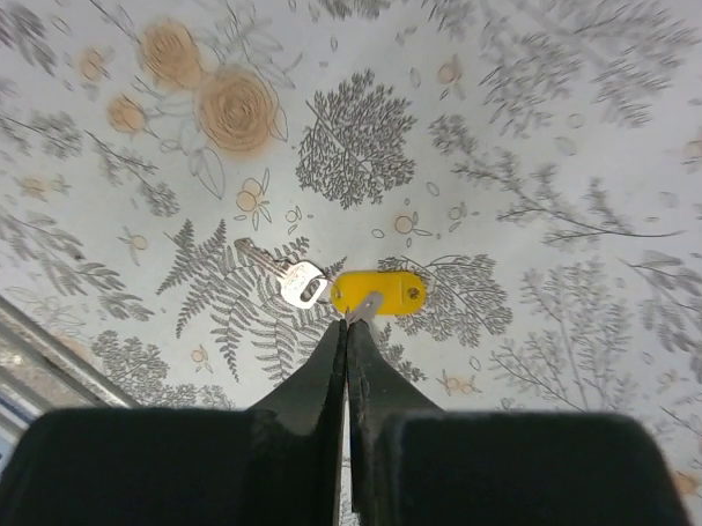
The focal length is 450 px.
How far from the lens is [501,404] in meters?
0.255

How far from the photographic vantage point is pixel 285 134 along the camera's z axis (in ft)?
0.725

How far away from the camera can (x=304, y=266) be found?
0.787 feet

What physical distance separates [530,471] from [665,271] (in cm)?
23.9

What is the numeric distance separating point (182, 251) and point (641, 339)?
0.249m

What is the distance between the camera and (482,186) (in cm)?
21.9

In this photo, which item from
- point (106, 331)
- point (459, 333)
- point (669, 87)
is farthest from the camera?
point (106, 331)

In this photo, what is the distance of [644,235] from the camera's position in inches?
8.58

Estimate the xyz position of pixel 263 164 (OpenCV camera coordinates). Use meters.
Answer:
(-0.044, -0.049, 0.227)

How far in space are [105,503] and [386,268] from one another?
0.210 metres

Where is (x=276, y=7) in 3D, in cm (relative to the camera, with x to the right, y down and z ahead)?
(-3.3, -11.5, 20.4)

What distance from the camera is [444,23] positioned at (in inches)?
7.84

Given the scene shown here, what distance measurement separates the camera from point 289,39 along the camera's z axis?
20.8 centimetres

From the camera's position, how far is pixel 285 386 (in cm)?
9.0

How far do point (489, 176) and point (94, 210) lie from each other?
0.682 ft

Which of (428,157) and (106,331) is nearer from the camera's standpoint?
(428,157)

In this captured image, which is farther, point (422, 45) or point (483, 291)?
point (483, 291)

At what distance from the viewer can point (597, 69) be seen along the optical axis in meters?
0.198

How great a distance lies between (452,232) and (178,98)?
0.150 meters

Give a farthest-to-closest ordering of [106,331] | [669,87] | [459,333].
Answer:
[106,331] > [459,333] > [669,87]

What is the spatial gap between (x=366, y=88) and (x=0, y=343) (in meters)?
0.270

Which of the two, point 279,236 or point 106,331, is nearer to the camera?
point 279,236

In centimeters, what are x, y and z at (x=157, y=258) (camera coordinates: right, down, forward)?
(-10.7, -0.3, 24.9)
